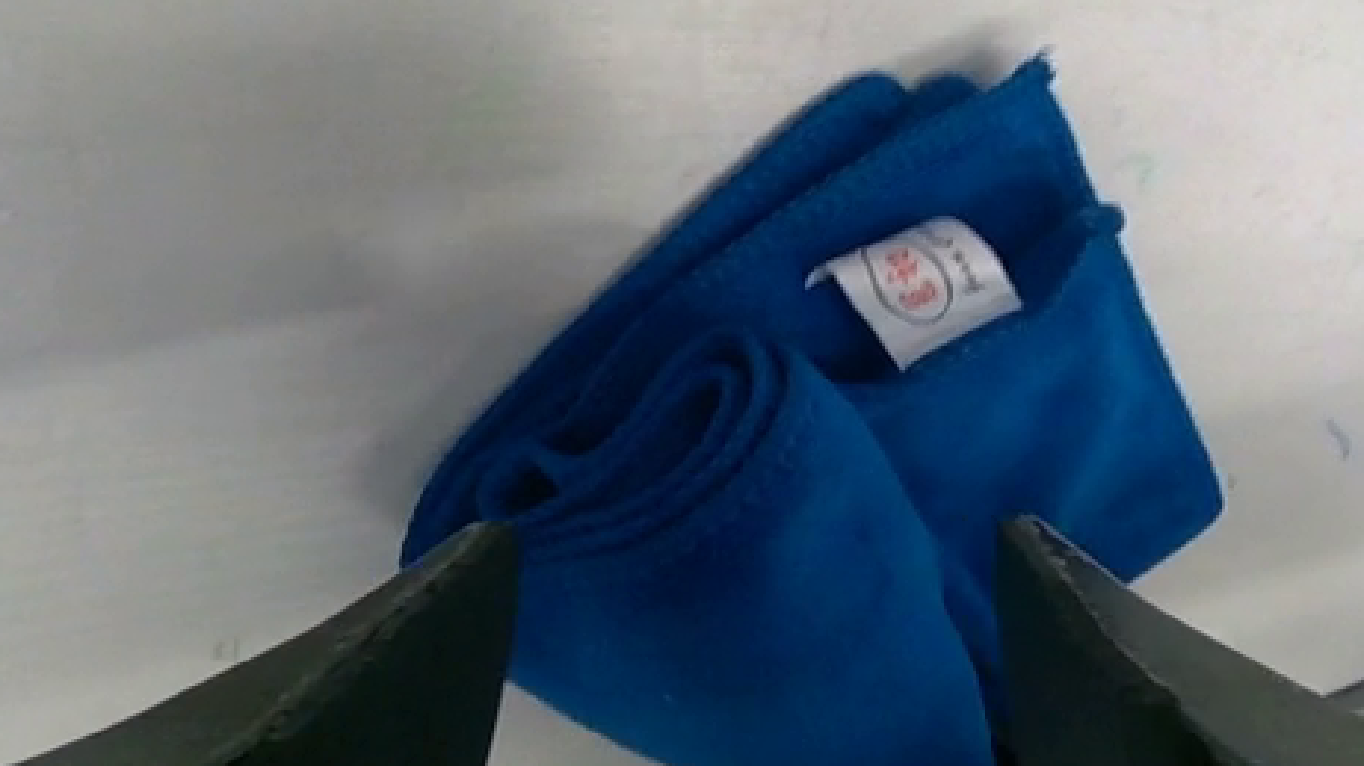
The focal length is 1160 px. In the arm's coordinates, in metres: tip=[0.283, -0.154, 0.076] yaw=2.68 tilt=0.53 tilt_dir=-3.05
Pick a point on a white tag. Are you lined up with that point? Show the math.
White tag: pixel (930, 285)
Spot straight below the gripper: (599, 300)
Error right in the image ≈ 0.054 m
Error up in the image ≈ -0.001 m
Image right, in the arm's axes = (cos(yaw), sin(yaw)) = (cos(2.68), sin(2.68)) = (-0.895, 0.445)
Image up, in the arm's axes = (-sin(yaw), cos(yaw)) = (-0.445, -0.895)
Move = error right * image right + error up * image up = 0.054 * (-0.895, 0.445) + (-0.001) * (-0.445, -0.895) = (-0.048, 0.025) m
Target = tip + move = (0.283, -0.154) + (-0.048, 0.025) = (0.235, -0.129) m
Length of the move = sqrt((-0.048)^2 + 0.025^2) = 0.054 m
Lined up (within 0.02 m)? 0.054 >= 0.02, so no
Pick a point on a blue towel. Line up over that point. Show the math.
Blue towel: pixel (753, 507)
Spot straight below the gripper: (599, 300)
Error right in the image ≈ 0.009 m
Error up in the image ≈ -0.018 m
Image right, in the arm's axes = (cos(yaw), sin(yaw)) = (cos(2.68), sin(2.68)) = (-0.895, 0.445)
Image up, in the arm's axes = (-sin(yaw), cos(yaw)) = (-0.445, -0.895)
Move = error right * image right + error up * image up = 0.009 * (-0.895, 0.445) + (-0.018) * (-0.445, -0.895) = (0.000, 0.020) m
Target = tip + move = (0.283, -0.154) + (0.000, 0.020) = (0.283, -0.134) m
Length of the move = sqrt(0.000^2 + 0.020^2) = 0.02000 m
Lined up to begin with (within 0.02 m)? 0.02000 >= 0.02, so no
